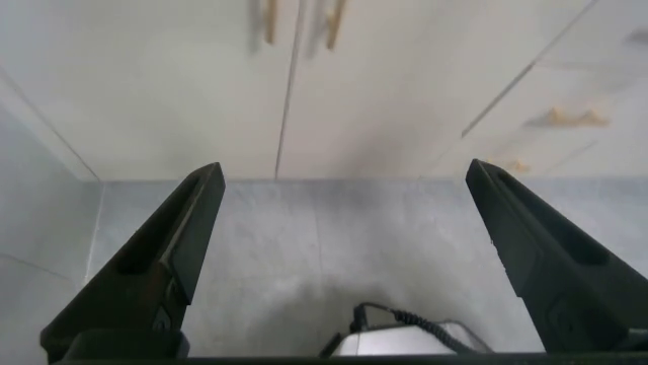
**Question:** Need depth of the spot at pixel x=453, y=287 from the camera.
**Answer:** approx. 92.4 centimeters

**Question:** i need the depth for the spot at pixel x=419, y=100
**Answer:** approx. 63.0 centimeters

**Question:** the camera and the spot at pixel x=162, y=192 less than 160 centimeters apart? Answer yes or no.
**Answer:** yes

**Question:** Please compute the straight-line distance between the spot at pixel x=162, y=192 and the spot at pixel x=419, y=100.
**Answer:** approx. 67.3 centimeters

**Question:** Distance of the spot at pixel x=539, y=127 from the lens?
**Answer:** approx. 77.5 centimeters

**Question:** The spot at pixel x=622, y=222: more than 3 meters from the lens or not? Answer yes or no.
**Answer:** no

